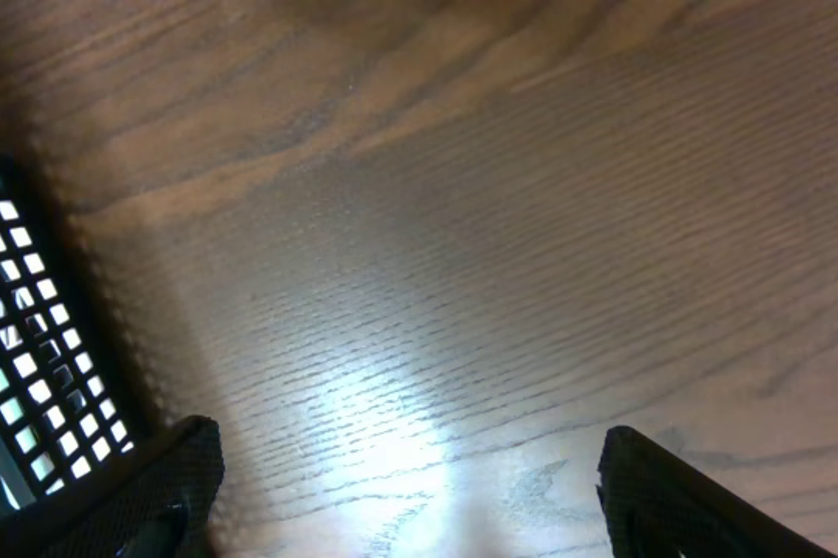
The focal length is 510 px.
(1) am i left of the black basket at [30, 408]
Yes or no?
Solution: No
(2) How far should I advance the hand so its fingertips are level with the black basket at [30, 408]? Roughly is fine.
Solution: 3 inches
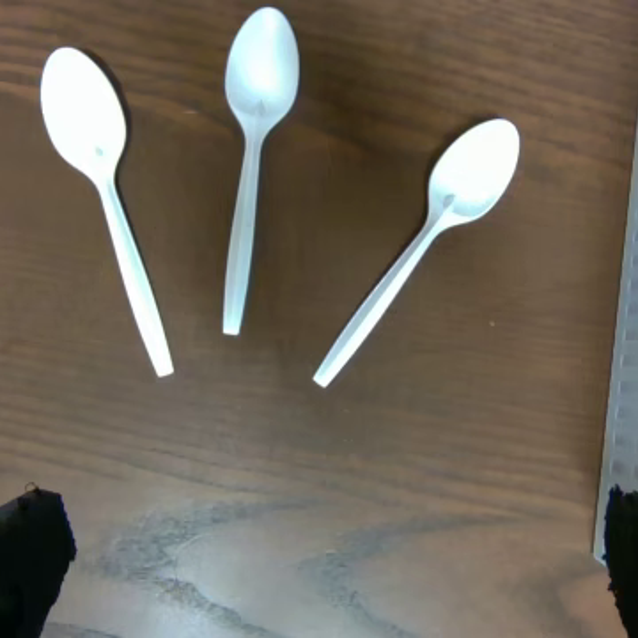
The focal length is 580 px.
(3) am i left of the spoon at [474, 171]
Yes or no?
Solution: Yes
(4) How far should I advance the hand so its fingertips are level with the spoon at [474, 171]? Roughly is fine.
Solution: 9 inches
